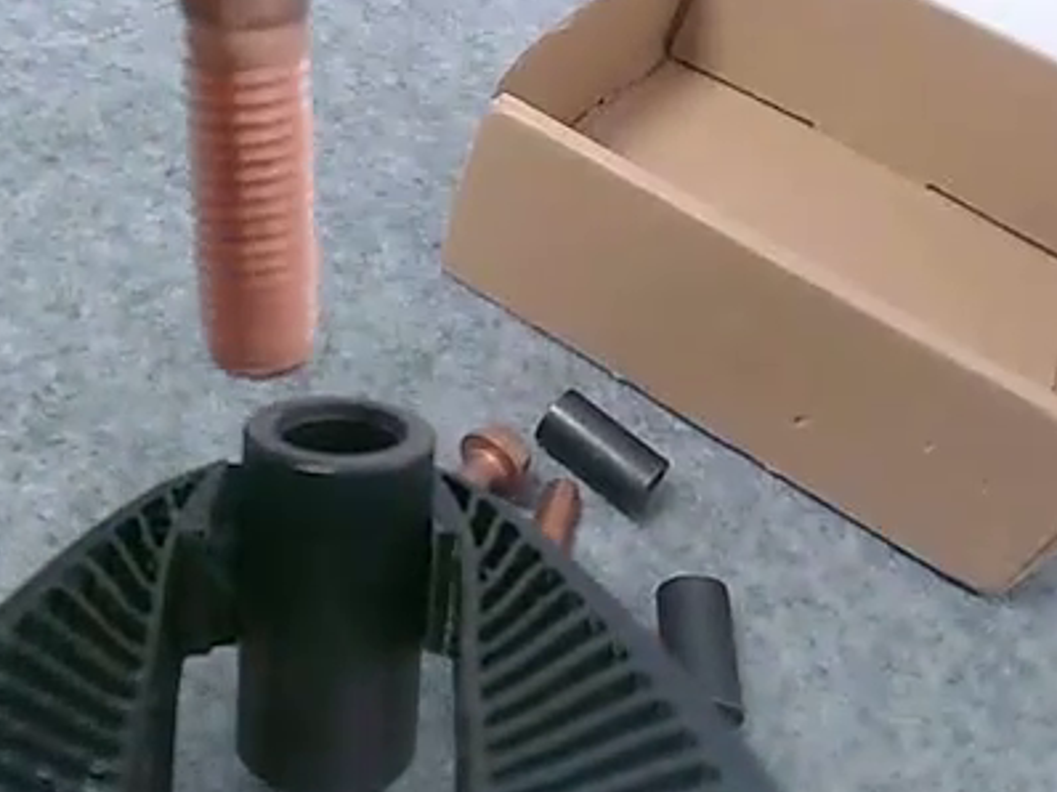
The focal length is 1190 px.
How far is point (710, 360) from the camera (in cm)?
33.3
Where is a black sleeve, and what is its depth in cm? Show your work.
Pixel: (330, 607)
Edges: (230, 611), (432, 608)
Size in pixels = sqrt((432 - 230)^2 + (611 - 608)^2) = 202 px
Real size: about 2.1 cm
Depth = focal length * real size / size in pixels = 1190 * 2.1 / 202 = 12.4 cm
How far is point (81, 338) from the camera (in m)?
0.332
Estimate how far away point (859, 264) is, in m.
0.428
